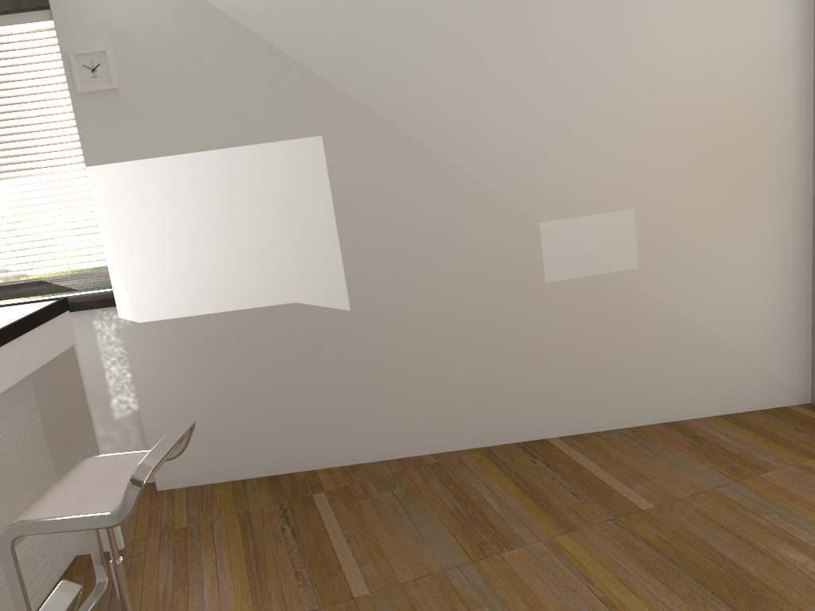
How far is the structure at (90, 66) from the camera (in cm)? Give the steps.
Edge pixels: (90, 48), (96, 90)
Real size ≈ 19.3 cm
Size in pixels = √((96 − 90)² + (90 − 48)²) = 42 px
Focal length ≈ 710 px
Depth = focal length × real size ÷ size in pixels = 710 × 19.3 ÷ 42 = 326.3 cm
